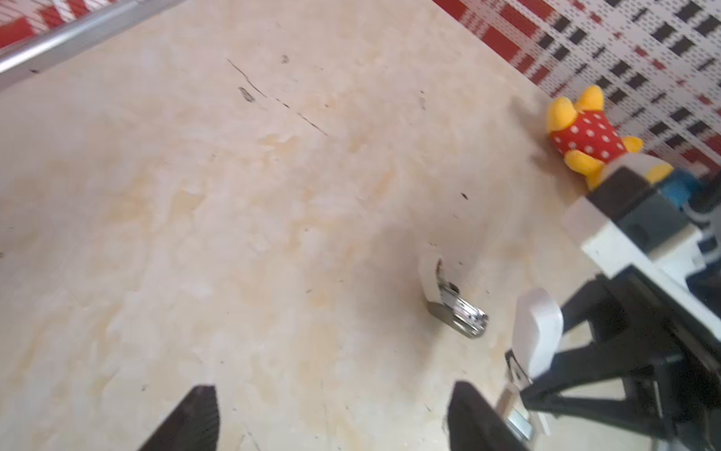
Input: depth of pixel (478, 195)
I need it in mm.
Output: Pixel (478, 195) sits about 491 mm away.
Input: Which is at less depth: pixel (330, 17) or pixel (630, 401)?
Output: Pixel (630, 401), it seems.
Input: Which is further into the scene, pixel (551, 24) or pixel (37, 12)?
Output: Farther: pixel (551, 24)
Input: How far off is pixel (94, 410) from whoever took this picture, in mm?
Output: Depth: 282 mm.
